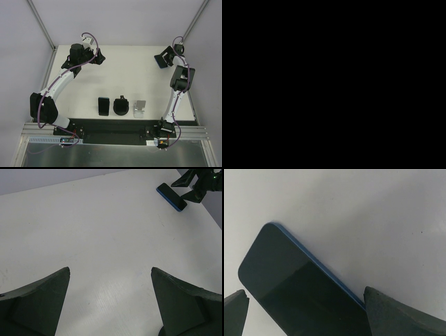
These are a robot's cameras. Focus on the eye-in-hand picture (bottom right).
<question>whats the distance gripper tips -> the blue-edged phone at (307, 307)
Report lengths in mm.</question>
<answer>24 mm.</answer>
